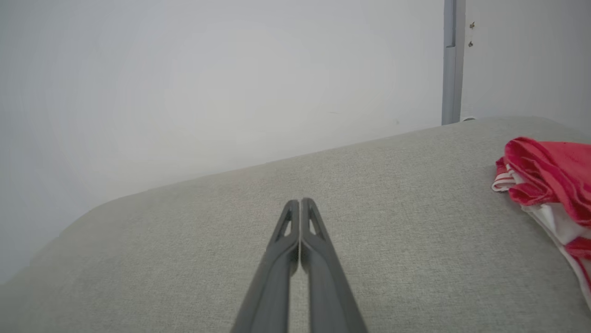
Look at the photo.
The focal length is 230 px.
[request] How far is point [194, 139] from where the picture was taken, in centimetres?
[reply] 66.4
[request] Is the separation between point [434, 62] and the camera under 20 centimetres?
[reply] no
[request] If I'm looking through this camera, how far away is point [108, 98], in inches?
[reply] 24.0
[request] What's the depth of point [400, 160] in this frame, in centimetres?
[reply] 33.1
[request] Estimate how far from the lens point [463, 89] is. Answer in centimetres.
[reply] 54.1
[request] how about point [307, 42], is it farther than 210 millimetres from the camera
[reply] yes
